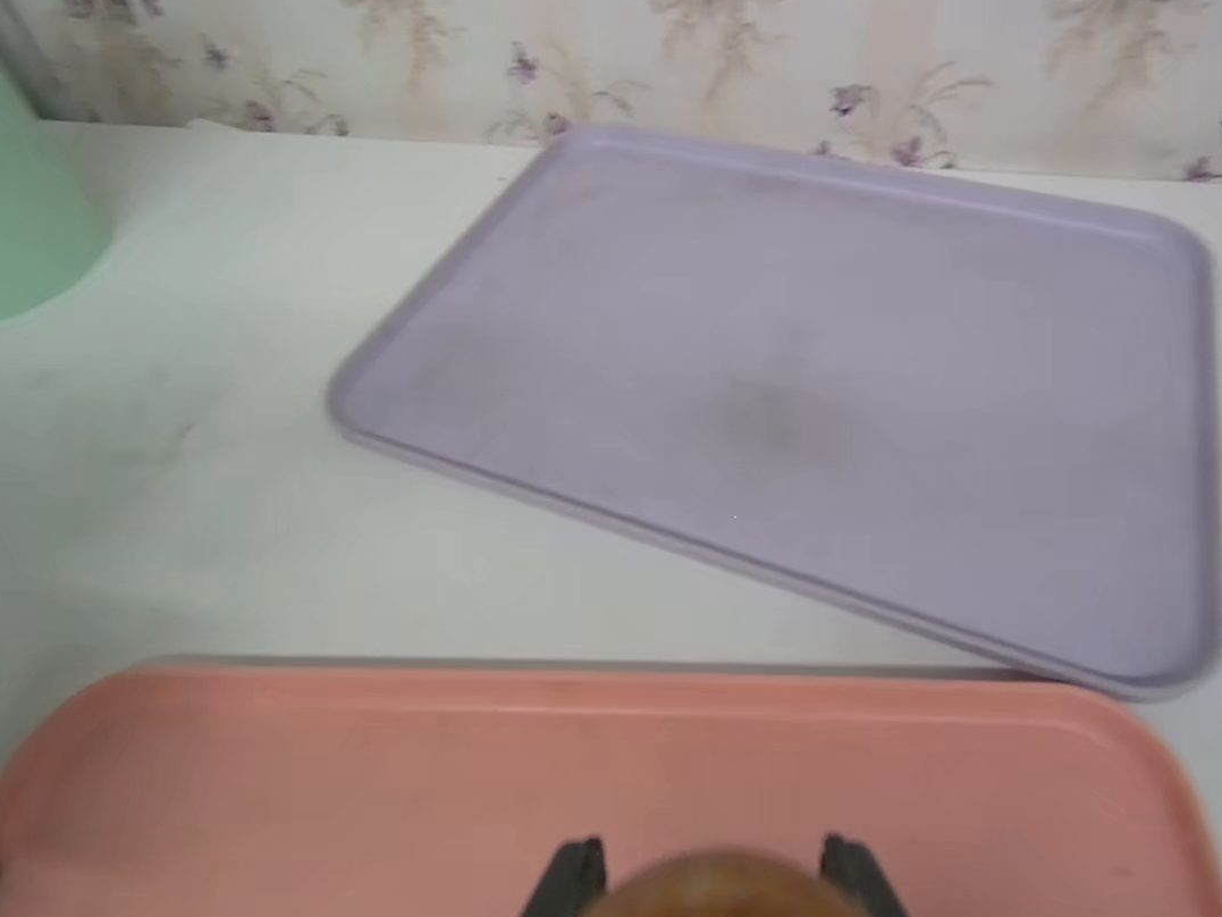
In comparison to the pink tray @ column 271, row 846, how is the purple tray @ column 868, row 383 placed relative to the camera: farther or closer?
farther

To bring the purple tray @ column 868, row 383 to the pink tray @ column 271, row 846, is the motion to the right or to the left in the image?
left

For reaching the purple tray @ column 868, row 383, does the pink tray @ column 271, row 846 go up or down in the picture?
up

